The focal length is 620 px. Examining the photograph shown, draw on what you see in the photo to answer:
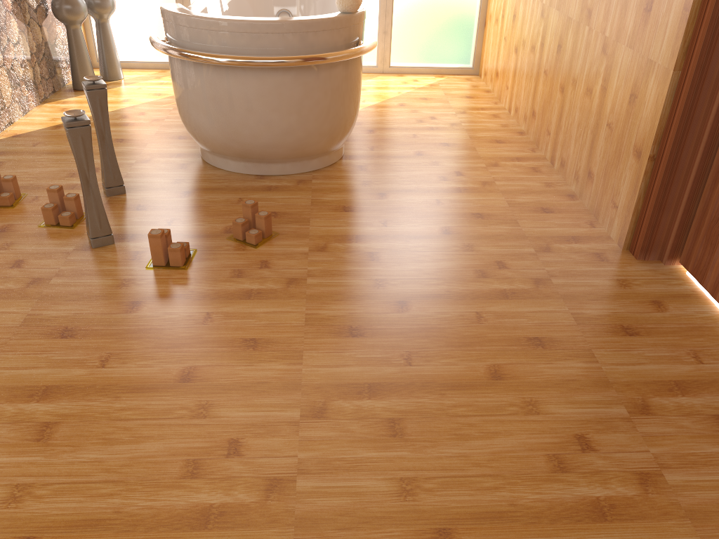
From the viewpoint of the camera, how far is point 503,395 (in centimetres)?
163

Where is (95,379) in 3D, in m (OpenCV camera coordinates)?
(-0.69, 0.29, 1.64)

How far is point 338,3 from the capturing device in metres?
2.50

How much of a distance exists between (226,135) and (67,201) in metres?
0.68

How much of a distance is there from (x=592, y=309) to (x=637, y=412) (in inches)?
18.0

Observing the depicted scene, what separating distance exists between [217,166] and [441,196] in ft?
3.43

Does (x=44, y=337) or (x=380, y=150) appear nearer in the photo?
(x=44, y=337)

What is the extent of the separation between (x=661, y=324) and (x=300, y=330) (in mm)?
1110

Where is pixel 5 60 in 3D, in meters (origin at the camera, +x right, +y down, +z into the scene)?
(-1.82, -1.08, 3.20)

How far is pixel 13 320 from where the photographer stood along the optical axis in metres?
1.85

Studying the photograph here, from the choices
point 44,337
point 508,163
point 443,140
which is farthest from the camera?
point 443,140

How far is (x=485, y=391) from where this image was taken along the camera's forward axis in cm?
164

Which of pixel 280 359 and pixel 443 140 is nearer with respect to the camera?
pixel 280 359

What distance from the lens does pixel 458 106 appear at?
151 inches

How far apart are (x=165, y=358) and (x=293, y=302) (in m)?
0.43

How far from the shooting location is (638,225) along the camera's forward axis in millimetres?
2252

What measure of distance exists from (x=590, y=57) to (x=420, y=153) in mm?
896

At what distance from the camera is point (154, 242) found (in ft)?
6.83

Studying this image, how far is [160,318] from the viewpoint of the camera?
6.14 feet

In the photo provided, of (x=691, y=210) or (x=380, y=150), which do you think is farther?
(x=380, y=150)

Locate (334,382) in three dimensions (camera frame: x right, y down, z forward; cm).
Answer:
(-7, 30, 166)

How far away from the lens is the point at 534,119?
3.30 m

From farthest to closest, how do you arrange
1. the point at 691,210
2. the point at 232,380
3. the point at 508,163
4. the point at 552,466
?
the point at 508,163
the point at 691,210
the point at 232,380
the point at 552,466
